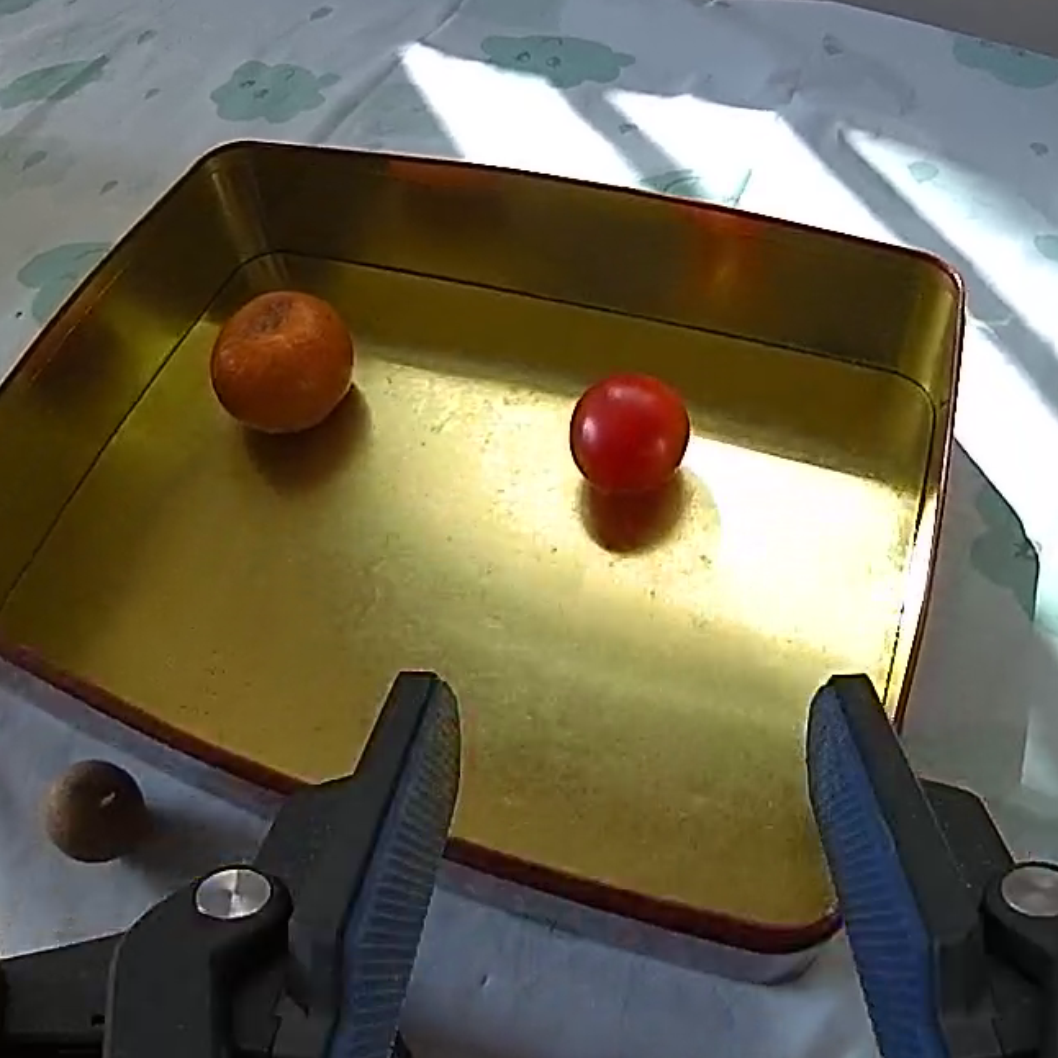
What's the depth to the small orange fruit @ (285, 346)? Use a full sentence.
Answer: The camera is separated from the small orange fruit @ (285, 346) by 26.7 cm.
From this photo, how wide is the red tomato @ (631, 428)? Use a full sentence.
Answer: The red tomato @ (631, 428) has a width of 3.0 cm.
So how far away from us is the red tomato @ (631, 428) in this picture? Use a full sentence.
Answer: From the viewpoint of this photo, the red tomato @ (631, 428) is 25.1 cm away.
